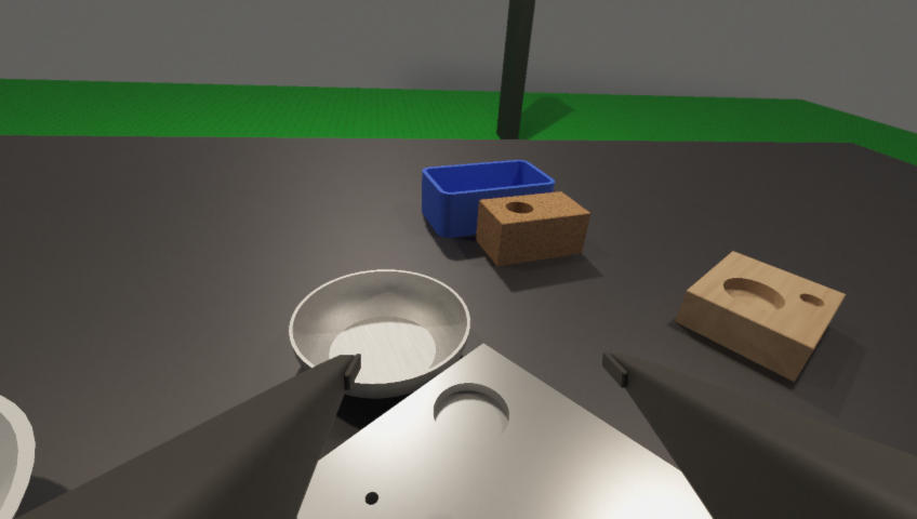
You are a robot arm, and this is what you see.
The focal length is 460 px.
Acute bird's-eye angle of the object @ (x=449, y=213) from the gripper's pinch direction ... 20°
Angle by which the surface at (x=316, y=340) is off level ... 36°
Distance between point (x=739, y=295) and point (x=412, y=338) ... 8.1 inches
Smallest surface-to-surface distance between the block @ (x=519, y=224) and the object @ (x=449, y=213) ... 0.3 inches
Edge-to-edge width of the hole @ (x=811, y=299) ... 0.5 inches
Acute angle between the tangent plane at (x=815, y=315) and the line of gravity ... 90°
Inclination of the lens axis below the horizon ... 31°
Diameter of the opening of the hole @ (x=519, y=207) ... 0.8 inches
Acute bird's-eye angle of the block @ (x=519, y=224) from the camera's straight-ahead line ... 68°
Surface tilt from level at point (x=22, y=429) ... 0°
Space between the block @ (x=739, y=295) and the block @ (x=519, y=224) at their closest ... 3.4 inches
